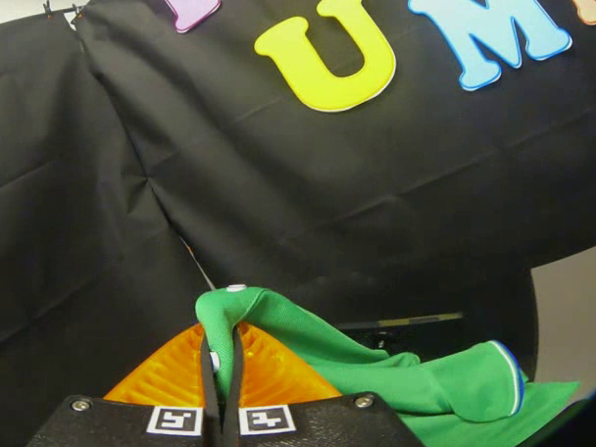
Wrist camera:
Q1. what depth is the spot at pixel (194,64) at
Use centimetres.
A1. 74 cm

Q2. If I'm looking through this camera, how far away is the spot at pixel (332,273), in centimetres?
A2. 91 cm

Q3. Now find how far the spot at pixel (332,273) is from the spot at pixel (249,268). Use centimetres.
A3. 24 cm

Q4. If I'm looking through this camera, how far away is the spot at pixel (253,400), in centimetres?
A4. 9 cm

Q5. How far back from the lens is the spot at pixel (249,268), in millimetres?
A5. 906 mm

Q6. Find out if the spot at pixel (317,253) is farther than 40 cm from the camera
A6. yes

